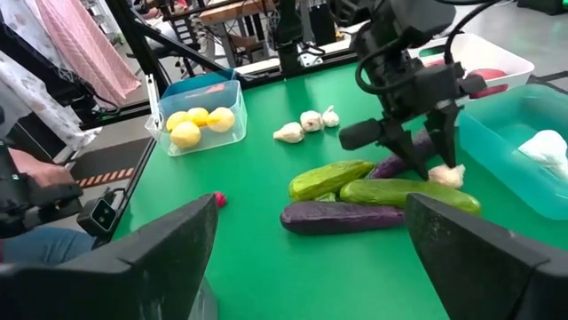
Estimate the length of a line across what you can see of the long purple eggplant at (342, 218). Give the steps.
Actual size ≈ 3.8 cm
Edge pixels: (342, 203), (342, 233)
Size in the image = 233 − 203 = 30 px
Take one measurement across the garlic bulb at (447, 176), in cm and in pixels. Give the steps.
Actual size ≈ 4.2 cm
Edge pixels: (429, 176), (462, 176)
Size in the image = 462 − 429 = 33 px
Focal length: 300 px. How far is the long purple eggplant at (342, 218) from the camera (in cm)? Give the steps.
Distance from the camera = focal length × actual size ÷ size in the image = 300 × 3.8 ÷ 30 = 38.0 cm
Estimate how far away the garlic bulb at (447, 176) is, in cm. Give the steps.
Distance from the camera = focal length × actual size ÷ size in the image = 300 × 4.2 ÷ 33 = 38.2 cm
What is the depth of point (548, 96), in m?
0.421
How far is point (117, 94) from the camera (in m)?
3.561
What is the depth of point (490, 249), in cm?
6.9
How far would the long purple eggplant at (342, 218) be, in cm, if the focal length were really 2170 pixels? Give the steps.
Distance from the camera = focal length × actual size ÷ size in the image = 2170 × 3.8 ÷ 30 = 274.9 cm
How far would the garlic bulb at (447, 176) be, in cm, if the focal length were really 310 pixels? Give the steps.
Distance from the camera = focal length × actual size ÷ size in the image = 310 × 4.2 ÷ 33 = 39.5 cm
